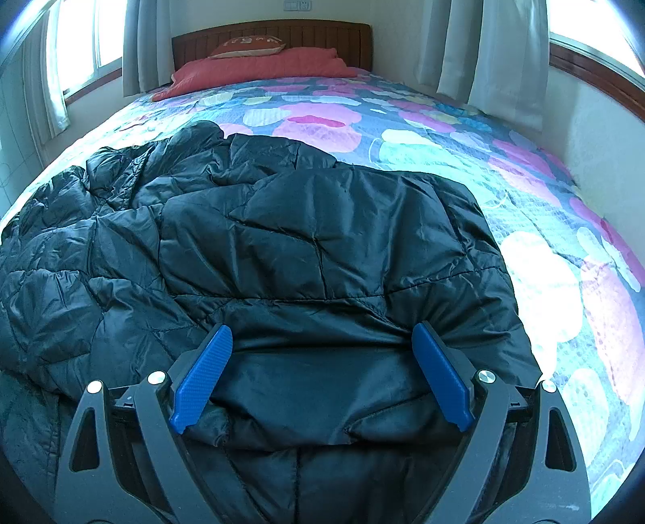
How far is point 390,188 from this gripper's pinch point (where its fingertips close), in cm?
9.0

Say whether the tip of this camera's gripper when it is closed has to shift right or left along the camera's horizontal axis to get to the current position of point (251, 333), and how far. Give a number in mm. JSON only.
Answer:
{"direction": "left", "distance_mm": 34}

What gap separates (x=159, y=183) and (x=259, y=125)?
7.93 inches

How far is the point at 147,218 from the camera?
135 mm

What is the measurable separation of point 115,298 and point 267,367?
0.309 ft

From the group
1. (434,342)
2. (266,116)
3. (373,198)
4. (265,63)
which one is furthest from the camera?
(265,63)

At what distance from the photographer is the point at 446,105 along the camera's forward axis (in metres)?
0.586

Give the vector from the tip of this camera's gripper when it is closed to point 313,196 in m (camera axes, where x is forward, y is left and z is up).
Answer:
(0.007, 0.007, 0.073)

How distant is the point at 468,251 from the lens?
4.87 inches

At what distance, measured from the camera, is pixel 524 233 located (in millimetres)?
173

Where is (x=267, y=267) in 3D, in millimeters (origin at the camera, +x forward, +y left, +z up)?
(118, 27, -3)

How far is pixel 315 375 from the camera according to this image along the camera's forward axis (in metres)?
0.097

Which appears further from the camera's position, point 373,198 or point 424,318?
point 373,198

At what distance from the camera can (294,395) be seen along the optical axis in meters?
0.090

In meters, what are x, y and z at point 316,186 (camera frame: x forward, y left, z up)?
(0.141, 0.004, 0.044)

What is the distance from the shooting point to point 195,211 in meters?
0.134

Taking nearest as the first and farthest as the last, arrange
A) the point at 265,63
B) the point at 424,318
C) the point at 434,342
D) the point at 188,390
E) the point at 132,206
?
the point at 188,390, the point at 434,342, the point at 424,318, the point at 132,206, the point at 265,63

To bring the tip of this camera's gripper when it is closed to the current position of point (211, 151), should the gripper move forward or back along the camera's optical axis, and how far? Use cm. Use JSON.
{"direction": "forward", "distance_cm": 6.1}

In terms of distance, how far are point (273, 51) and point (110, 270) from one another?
1228mm

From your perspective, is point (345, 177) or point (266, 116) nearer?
point (345, 177)

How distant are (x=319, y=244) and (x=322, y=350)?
0.166 feet

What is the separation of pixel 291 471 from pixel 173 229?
5.53 inches

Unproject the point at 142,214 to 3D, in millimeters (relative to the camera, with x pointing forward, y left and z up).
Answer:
(138, 126, 33)

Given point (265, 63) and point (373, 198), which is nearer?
point (373, 198)

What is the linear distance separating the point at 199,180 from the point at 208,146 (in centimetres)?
5.5

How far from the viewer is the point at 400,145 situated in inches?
11.04

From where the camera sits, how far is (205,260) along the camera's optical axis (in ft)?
0.400
